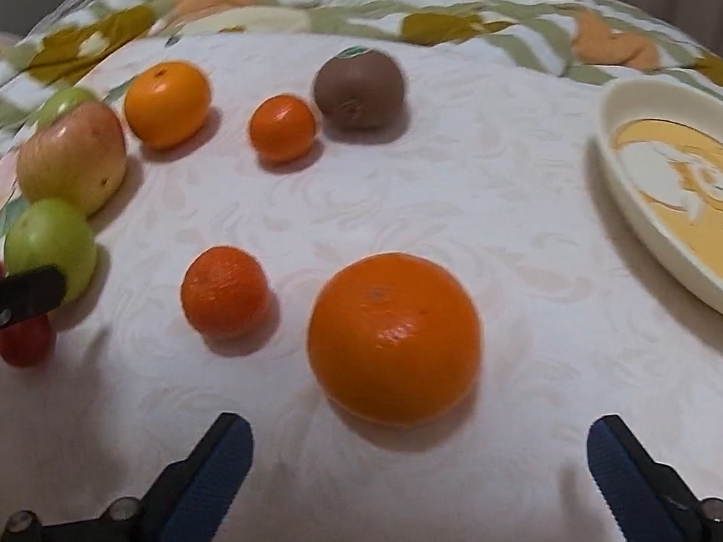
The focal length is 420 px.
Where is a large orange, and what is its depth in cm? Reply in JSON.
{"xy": [394, 338], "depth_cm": 11.8}
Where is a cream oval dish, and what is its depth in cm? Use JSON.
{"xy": [623, 109], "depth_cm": 22.8}
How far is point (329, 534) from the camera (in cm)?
12.7
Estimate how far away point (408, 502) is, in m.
0.13
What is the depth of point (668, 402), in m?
0.15
